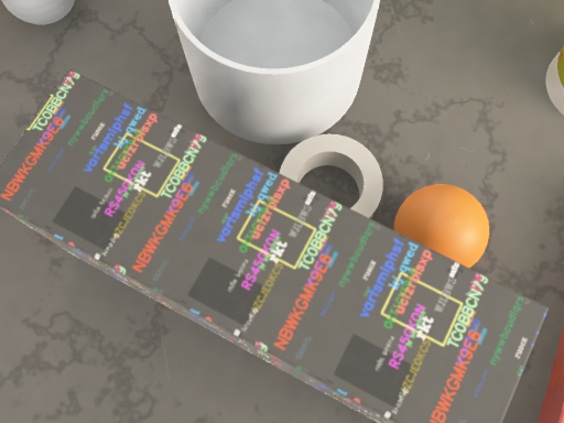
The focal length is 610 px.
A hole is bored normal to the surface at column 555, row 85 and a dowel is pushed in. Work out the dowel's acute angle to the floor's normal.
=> around 90°
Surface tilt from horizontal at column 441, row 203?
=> around 23°
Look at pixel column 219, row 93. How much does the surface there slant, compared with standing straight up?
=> around 0°
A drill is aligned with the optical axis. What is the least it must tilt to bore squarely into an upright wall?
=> around 73°
